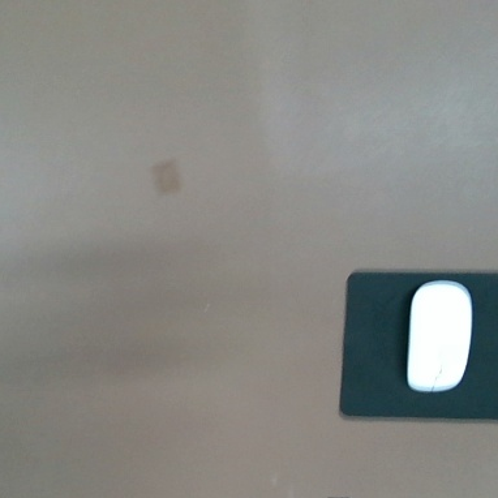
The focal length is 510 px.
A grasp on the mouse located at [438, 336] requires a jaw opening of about 61 millimeters.
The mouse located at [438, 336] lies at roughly 503 millimeters from the camera.
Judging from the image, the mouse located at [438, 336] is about 116 millimeters long.
